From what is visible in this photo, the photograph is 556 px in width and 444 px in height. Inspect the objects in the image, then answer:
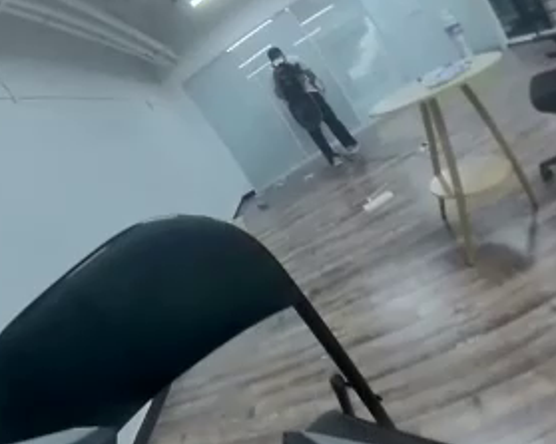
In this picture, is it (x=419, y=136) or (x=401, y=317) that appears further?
(x=419, y=136)

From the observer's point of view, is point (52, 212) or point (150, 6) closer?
point (52, 212)

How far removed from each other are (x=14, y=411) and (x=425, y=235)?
1718 millimetres

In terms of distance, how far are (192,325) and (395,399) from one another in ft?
2.727

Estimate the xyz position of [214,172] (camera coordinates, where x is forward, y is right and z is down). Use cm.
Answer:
(451.0, -93.8, -77.3)

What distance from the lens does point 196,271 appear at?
318 millimetres

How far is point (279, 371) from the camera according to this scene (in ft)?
3.922

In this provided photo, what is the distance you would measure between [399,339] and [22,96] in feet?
8.301

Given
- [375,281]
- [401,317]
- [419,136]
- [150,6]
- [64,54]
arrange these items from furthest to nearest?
[150,6] → [419,136] → [64,54] → [375,281] → [401,317]

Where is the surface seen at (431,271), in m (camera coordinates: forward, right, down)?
(1.296, 0.678, 0.195)

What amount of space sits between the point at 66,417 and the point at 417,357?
1.042m

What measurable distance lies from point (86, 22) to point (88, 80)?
54.2 centimetres

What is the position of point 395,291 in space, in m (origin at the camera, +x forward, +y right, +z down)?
(1.306, 0.525, 0.289)

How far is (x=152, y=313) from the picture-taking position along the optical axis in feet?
0.940

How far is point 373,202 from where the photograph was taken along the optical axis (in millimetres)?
2258

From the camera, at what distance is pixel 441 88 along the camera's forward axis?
97.7cm

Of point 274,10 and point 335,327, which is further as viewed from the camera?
point 274,10

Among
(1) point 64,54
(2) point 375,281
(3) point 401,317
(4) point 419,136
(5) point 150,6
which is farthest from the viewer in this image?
(5) point 150,6

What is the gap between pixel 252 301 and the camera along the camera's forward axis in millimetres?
342

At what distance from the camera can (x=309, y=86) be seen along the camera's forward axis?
3452mm

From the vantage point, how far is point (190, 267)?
31.5cm

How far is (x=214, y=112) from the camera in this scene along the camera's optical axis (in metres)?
4.890

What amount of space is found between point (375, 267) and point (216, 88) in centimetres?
428.9
